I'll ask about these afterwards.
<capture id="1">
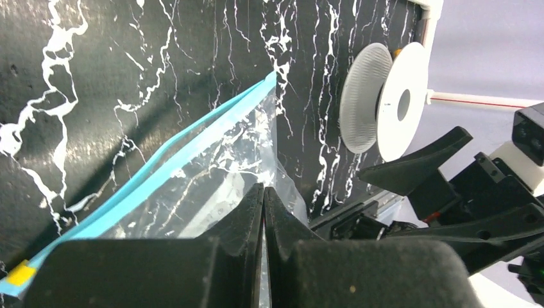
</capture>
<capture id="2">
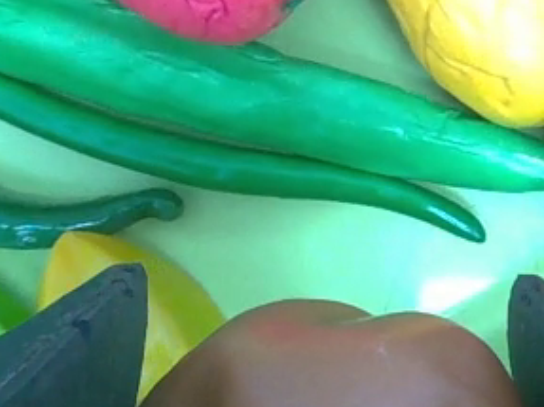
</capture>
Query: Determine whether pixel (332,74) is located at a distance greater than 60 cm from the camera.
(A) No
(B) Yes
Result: (A) No
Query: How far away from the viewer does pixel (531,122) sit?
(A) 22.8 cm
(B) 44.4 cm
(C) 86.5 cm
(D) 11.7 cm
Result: (A) 22.8 cm
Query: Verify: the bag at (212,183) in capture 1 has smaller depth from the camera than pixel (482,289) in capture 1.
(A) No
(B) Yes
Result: (B) Yes
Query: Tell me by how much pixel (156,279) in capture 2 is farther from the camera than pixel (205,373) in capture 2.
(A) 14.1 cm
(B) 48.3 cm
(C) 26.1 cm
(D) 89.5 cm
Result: (A) 14.1 cm
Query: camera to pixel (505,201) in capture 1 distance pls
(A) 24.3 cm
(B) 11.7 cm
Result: (A) 24.3 cm
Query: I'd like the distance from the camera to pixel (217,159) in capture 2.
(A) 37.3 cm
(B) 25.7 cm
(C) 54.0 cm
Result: (B) 25.7 cm
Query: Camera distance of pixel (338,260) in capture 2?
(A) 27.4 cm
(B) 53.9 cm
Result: (A) 27.4 cm
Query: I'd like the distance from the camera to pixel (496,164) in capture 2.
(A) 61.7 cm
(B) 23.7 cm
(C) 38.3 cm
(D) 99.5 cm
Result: (B) 23.7 cm
